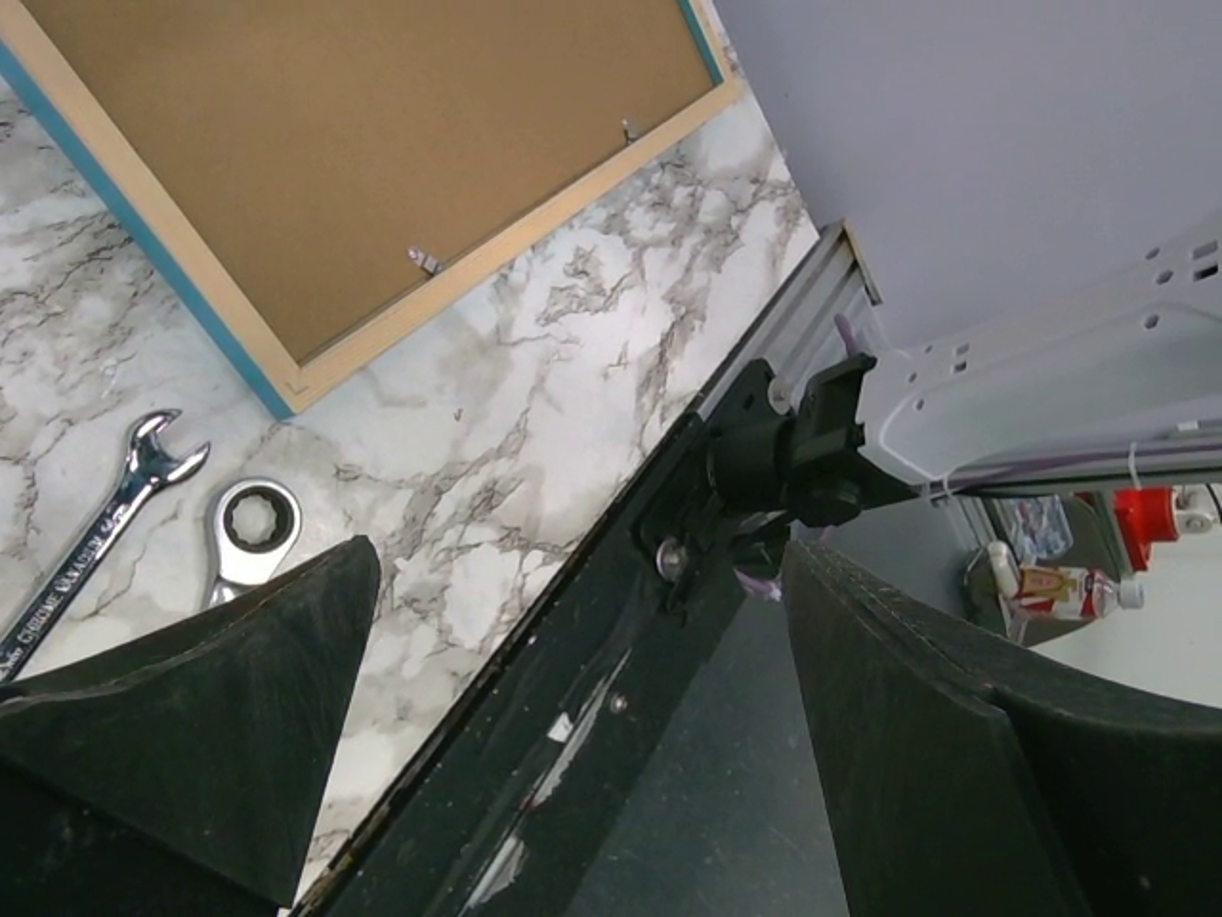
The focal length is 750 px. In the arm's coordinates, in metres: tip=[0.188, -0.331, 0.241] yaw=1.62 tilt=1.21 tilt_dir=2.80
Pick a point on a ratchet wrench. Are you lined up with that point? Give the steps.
Ratchet wrench: at (249, 558)
Spot straight below the gripper: (223, 582)
Error right in the image ≈ 0.005 m
Error up in the image ≈ 0.010 m
Image right, in the arm's axes = (cos(yaw), sin(yaw)) = (cos(1.62), sin(1.62)) = (-0.049, 0.999)
Image up, in the arm's axes = (-sin(yaw), cos(yaw)) = (-0.999, -0.049)
Move = error right * image right + error up * image up = 0.005 * (-0.049, 0.999) + 0.010 * (-0.999, -0.049) = (-0.010, 0.005) m
Goal = tip + move = (0.188, -0.331) + (-0.010, 0.005) = (0.178, -0.326) m
Distance to move = sqrt((-0.010)^2 + 0.005^2) = 0.011 m
Lined up (within 0.02 m)? 0.011 < 0.02, so yes
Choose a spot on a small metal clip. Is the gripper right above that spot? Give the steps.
Small metal clip: at (426, 262)
Spot straight below the gripper: (223, 582)
Error right in the image ≈ 0.078 m
Error up in the image ≈ 0.160 m
Image right, in the arm's axes = (cos(yaw), sin(yaw)) = (cos(1.62), sin(1.62)) = (-0.049, 0.999)
Image up, in the arm's axes = (-sin(yaw), cos(yaw)) = (-0.999, -0.049)
Move = error right * image right + error up * image up = 0.078 * (-0.049, 0.999) + 0.160 * (-0.999, -0.049) = (-0.164, 0.070) m
Goal = tip + move = (0.188, -0.331) + (-0.164, 0.070) = (0.024, -0.261) m
Distance to move = sqrt((-0.164)^2 + 0.070^2) = 0.178 m
Lined up (within 0.02 m)? 0.178 >= 0.02, so no
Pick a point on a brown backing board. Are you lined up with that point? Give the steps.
Brown backing board: at (325, 134)
Spot straight below the gripper: (223, 582)
Error right in the image ≈ 0.022 m
Error up in the image ≈ 0.206 m
Image right, in the arm's axes = (cos(yaw), sin(yaw)) = (cos(1.62), sin(1.62)) = (-0.049, 0.999)
Image up, in the arm's axes = (-sin(yaw), cos(yaw)) = (-0.999, -0.049)
Move = error right * image right + error up * image up = 0.022 * (-0.049, 0.999) + 0.206 * (-0.999, -0.049) = (-0.207, 0.012) m
Goal = tip + move = (0.188, -0.331) + (-0.207, 0.012) = (-0.019, -0.319) m
Distance to move = sqrt((-0.207)^2 + 0.012^2) = 0.207 m
Lined up (within 0.02 m)? 0.207 >= 0.02, so no
